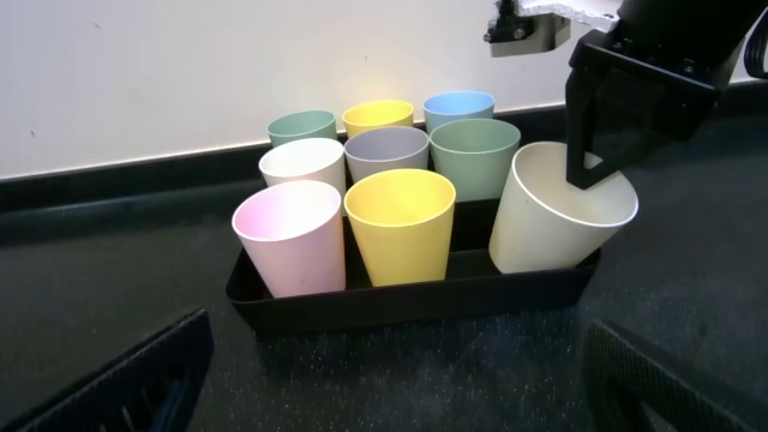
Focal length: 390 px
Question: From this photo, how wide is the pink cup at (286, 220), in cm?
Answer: 6.6 centimetres

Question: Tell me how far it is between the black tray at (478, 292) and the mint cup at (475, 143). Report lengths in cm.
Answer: It comes to 15.4 centimetres.

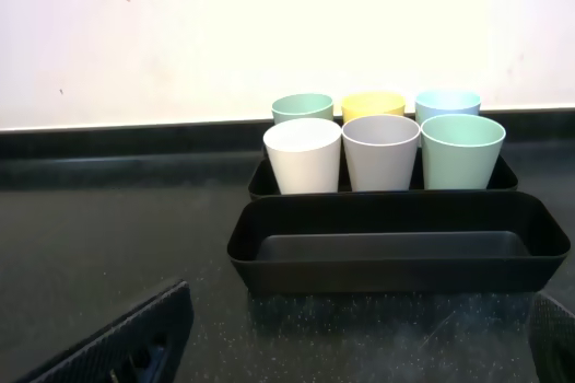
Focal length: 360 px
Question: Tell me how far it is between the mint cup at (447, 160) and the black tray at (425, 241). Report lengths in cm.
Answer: It comes to 7.6 centimetres.

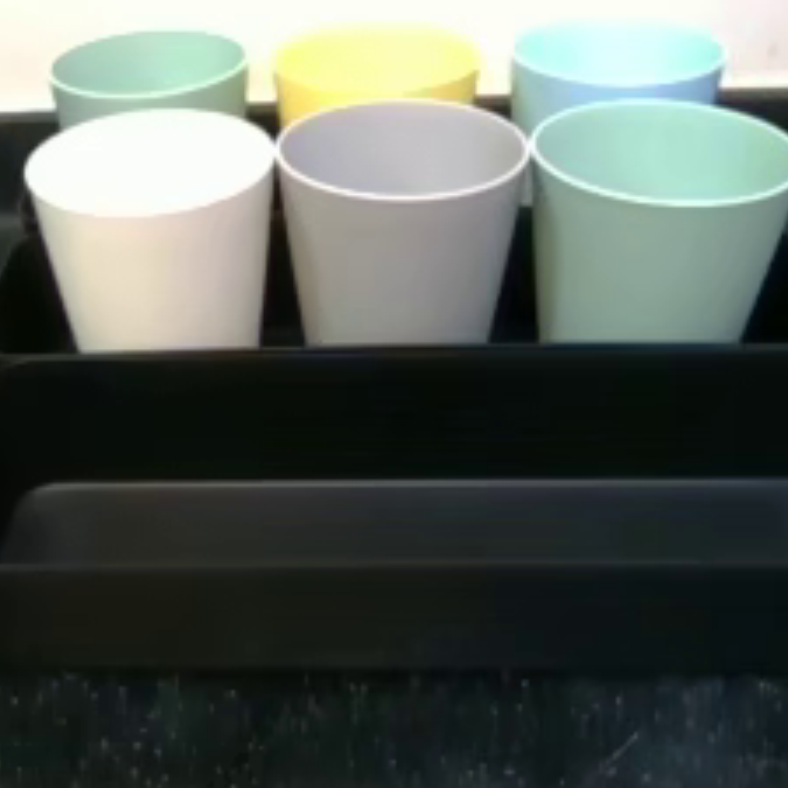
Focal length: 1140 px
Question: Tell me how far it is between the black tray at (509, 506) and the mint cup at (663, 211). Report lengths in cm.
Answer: It comes to 9.2 centimetres.

